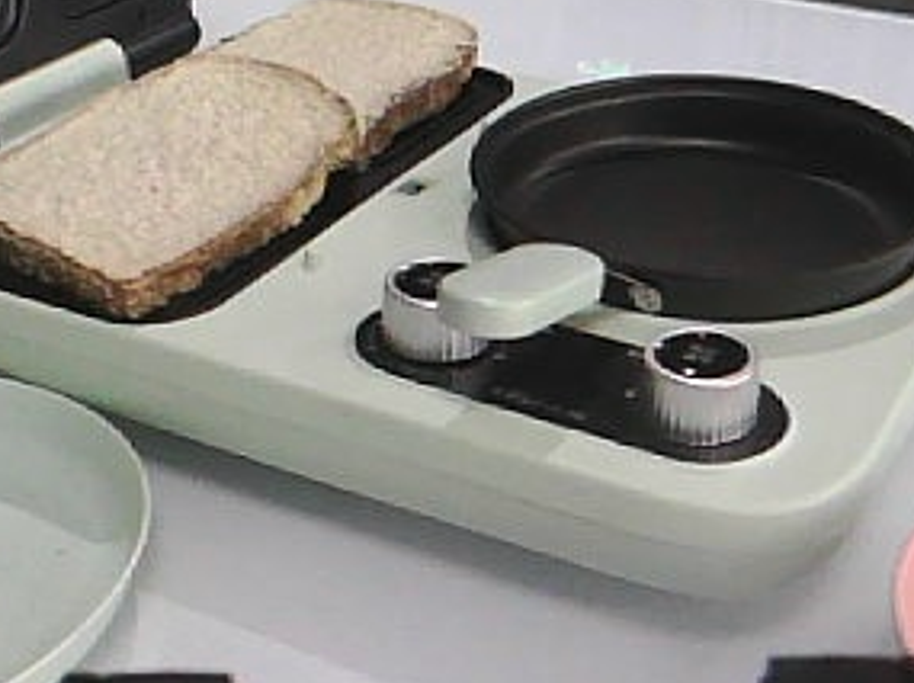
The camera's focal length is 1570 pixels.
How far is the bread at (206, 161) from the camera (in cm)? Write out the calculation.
True size ~ 13.4 cm
Opposite edges: (10, 264), (334, 95)
Size in the image = sqrt((334 - 10)**2 + (264 - 95)**2) = 365 px
Distance = focal length * true size / size in the image = 1570 * 13.4 / 365 = 57.6 cm
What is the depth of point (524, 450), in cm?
42.9
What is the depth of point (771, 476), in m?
0.42
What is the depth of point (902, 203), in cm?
55.3
